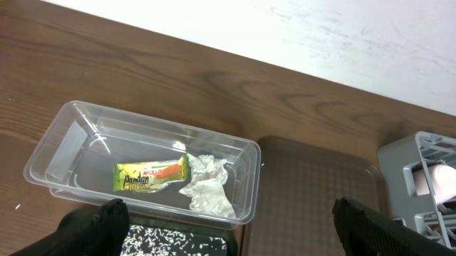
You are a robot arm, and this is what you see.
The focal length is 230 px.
(1) How far does the TCP still need to travel forward to reach the level of the yellow-green wrapper? Answer in mm. Format: JSON
Solution: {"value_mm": 261}
(2) The yellow-green wrapper - right of the hand or not? Format: JSON
Solution: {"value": false}
